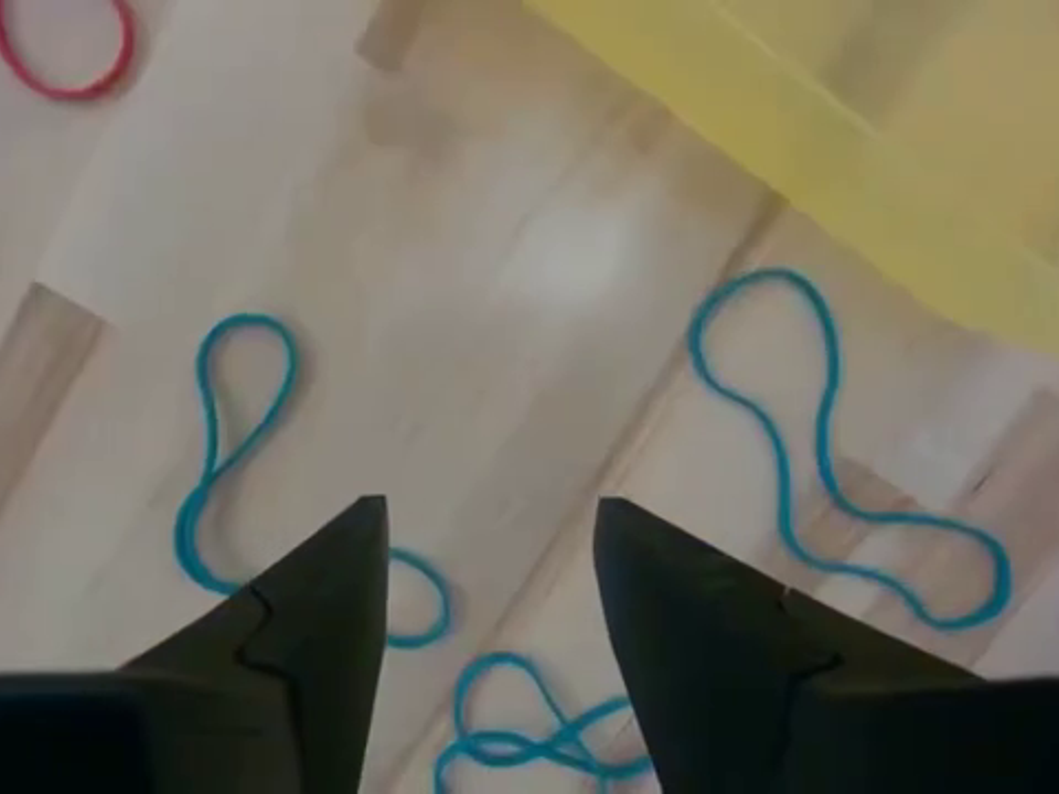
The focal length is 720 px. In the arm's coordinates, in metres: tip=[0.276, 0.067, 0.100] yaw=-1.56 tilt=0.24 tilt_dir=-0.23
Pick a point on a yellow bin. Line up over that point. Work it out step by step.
Yellow bin: at (925, 113)
Spot straight below the gripper: (446, 433)
Gap right in the picture ≈ 0.131 m
Gap up in the picture ≈ 0.089 m
Picture right, in the arm's axes = (cos(yaw), sin(yaw)) = (cos(-1.56), sin(-1.56)) = (0.011, -1.000)
Picture up, in the arm's axes = (-sin(yaw), cos(yaw)) = (1.000, 0.011)
Move = gap right * picture right + gap up * picture up = 0.131 * (0.011, -1.000) + 0.089 * (1.000, 0.011) = (0.090, -0.130) m
Target = tip + move = (0.276, 0.067) + (0.090, -0.130) = (0.366, -0.063) m
Length of the move = sqrt(0.090^2 + (-0.130)^2) = 0.158 m
Already lined up (within 0.02 m)? 0.158 >= 0.02, so no
